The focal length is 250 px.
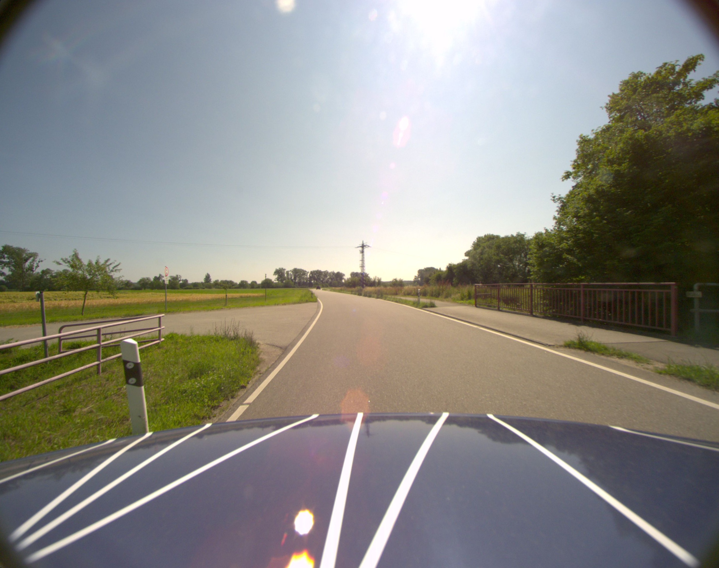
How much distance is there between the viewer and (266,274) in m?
35.8

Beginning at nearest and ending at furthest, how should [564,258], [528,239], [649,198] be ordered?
[649,198]
[564,258]
[528,239]

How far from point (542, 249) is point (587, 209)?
1.87 m

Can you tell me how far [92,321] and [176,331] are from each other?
7.07m

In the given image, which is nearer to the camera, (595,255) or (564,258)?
(595,255)

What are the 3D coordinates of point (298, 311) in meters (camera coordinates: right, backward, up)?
(-4.09, -16.49, -1.61)

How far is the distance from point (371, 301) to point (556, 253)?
16.2 metres

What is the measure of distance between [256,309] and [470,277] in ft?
191

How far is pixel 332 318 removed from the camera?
1244 centimetres

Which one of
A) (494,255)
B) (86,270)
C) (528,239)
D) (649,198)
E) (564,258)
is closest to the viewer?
(649,198)

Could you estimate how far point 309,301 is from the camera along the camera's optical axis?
24444mm

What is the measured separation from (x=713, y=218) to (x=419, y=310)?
10.3 metres

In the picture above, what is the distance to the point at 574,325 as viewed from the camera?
30.7 feet

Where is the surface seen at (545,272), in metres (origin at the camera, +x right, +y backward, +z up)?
(7.44, -10.20, 0.56)

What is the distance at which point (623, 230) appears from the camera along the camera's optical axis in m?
7.63

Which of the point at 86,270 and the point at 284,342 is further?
the point at 86,270

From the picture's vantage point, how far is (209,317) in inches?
555

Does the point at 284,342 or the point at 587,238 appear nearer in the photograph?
the point at 284,342

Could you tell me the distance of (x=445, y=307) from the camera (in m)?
14.9

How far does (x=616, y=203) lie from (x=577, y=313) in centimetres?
387

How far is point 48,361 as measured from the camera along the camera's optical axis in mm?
6554

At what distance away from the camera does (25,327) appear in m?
11.6

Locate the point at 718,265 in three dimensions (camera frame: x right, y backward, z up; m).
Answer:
(10.23, -7.23, 0.60)
